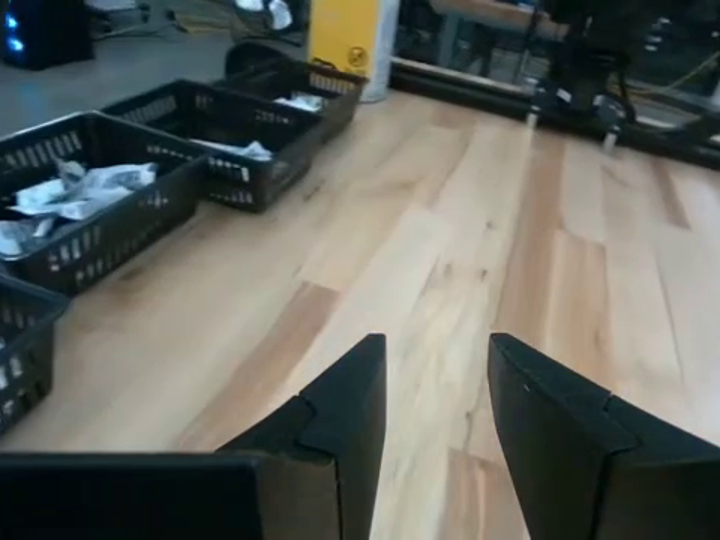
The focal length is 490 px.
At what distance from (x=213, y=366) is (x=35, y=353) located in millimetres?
81

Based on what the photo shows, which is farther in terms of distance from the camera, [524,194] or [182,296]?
[524,194]

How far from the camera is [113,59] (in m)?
3.182

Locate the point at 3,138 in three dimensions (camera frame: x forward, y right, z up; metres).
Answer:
(0.332, -0.231, 0.085)

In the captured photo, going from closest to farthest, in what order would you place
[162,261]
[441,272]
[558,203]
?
[162,261]
[441,272]
[558,203]

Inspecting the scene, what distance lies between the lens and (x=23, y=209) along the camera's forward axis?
0.319 m

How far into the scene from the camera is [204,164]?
349 millimetres

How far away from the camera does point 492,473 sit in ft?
0.753

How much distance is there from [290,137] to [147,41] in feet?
12.425

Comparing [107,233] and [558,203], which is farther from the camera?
[558,203]

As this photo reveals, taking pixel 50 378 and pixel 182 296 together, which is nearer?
pixel 50 378

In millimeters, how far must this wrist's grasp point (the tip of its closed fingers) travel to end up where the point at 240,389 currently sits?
174

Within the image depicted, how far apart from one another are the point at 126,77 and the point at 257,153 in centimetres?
302.0

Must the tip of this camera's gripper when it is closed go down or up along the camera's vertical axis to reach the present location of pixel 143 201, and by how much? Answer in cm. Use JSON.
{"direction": "up", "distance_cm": 6.3}

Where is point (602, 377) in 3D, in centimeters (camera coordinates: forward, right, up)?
(28.7, 14.9, -6.6)

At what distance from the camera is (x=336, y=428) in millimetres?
64

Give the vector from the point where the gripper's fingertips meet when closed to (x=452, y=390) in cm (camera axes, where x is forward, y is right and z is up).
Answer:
(16.1, 3.4, -4.8)

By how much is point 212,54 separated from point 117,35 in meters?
0.699

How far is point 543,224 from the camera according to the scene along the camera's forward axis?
435 mm

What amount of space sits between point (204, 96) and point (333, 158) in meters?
0.131

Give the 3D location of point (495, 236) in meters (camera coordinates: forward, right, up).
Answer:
(0.411, 0.117, 0.029)

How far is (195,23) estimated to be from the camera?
13.671 feet

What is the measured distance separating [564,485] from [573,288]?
321mm

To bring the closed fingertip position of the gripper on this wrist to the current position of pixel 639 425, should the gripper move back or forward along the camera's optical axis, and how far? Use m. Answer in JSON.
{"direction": "back", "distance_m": 0.046}

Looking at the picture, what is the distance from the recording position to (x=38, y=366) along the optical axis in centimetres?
22.2

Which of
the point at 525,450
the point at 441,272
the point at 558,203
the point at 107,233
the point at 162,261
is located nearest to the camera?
the point at 525,450

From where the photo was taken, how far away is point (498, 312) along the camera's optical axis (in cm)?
32.8
